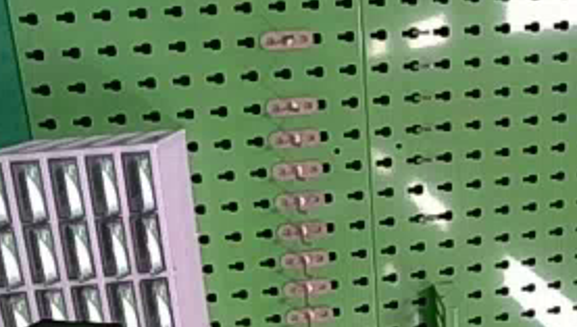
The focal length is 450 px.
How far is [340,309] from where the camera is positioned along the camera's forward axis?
0.754 metres

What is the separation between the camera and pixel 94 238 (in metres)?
0.566

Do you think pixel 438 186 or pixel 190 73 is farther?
pixel 438 186

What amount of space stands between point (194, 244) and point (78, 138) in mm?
226

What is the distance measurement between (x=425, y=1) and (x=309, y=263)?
451mm

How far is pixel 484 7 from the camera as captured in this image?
25.80 inches

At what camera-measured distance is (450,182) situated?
0.710 meters

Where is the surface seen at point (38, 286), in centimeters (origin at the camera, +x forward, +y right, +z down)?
(58.5, -30.0, 14.9)

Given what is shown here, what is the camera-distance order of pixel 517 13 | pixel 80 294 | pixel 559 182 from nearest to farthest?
pixel 80 294, pixel 517 13, pixel 559 182

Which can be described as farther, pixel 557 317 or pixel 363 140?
pixel 557 317

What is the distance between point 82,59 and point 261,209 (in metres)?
0.339

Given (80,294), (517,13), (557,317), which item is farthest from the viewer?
(557,317)

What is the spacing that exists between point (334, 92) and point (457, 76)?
0.196 meters

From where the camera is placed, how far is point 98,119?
2.280 feet

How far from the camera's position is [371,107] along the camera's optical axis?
2.255ft

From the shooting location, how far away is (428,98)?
27.11 inches

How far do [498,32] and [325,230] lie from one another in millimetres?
417

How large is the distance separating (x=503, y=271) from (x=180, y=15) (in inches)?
26.45

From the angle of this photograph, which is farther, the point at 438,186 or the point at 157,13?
the point at 438,186

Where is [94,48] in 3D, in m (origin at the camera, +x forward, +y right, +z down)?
(0.674, -0.274, -0.165)

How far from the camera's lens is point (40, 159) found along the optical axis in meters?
0.553

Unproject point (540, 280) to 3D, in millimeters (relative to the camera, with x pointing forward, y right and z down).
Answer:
(745, 443, 206)

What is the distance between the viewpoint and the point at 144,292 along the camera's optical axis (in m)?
0.587
